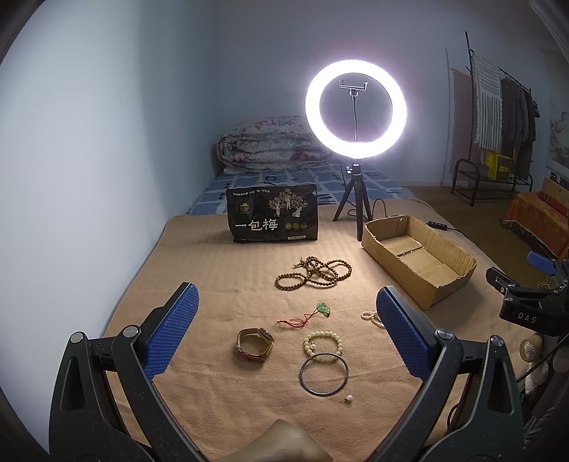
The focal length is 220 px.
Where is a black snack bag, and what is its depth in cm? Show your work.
Location: (271, 219)
Edge pixels: (227, 216), (317, 212)
Size in pixels = √((317 − 227)² + (216 − 212)²) = 90 px
Actual size ≈ 23.6 cm
Depth = focal length × actual size ÷ size in pixels = 220 × 23.6 ÷ 90 = 57.7 cm
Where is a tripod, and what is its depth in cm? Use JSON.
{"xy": [355, 110], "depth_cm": 46.7}
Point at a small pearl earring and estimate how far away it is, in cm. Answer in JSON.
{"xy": [349, 398], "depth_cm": 21.5}
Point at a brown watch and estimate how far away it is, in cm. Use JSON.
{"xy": [254, 345], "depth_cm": 31.2}
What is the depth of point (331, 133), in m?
0.51
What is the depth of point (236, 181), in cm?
116.6
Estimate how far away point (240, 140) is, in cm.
118.6
